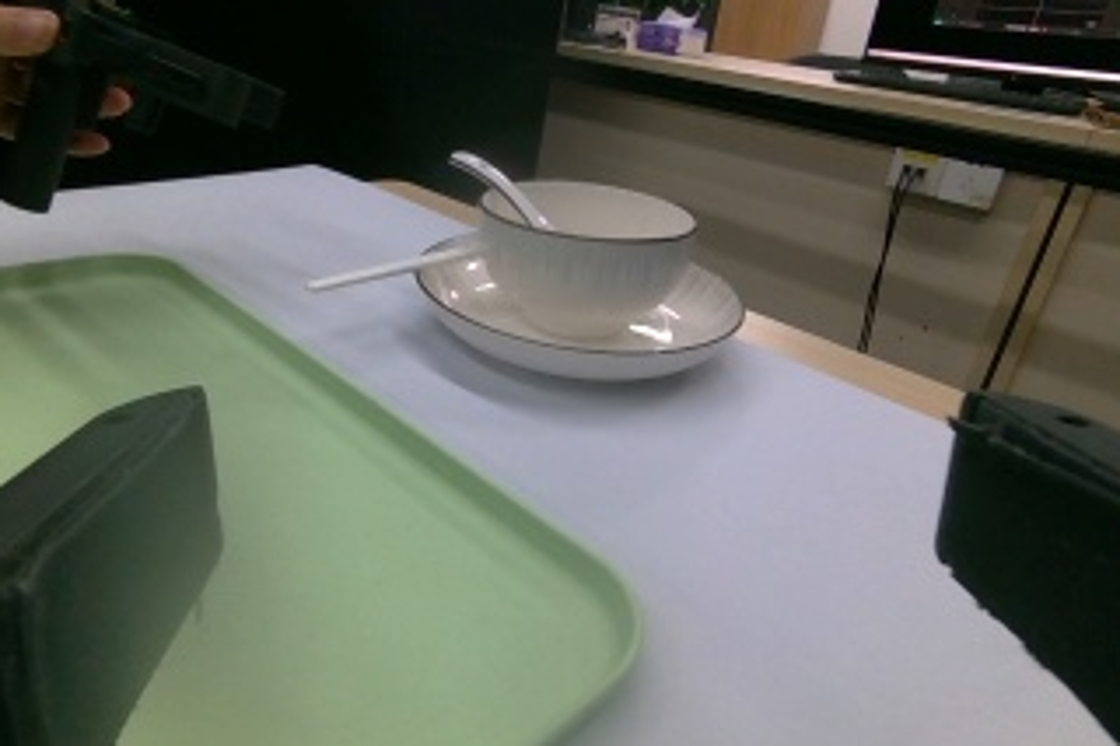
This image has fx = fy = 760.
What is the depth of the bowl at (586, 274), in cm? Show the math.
Real size: about 9.8 cm
Edges: (488, 260), (687, 260)
Apparent size = 687 - 488 = 199 px
Depth = focal length * real size / apparent size = 760 * 9.8 / 199 = 37.4 cm
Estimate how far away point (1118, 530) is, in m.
0.066
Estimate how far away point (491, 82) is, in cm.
123.8
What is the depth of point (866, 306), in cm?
146.5
